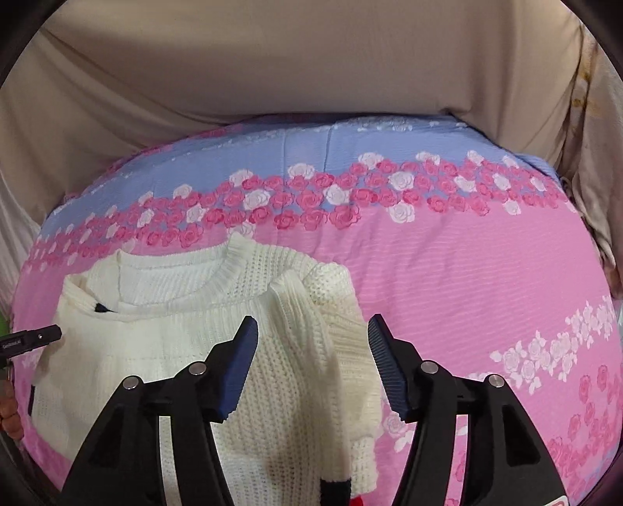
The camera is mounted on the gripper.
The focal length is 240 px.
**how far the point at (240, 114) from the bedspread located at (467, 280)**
Just about 52.7 centimeters.

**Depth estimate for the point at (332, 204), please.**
Around 28.7 centimeters.

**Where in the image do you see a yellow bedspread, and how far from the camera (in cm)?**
This photo doesn't show any yellow bedspread.

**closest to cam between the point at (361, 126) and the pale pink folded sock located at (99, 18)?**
I don't see the pale pink folded sock anywhere in the frame.

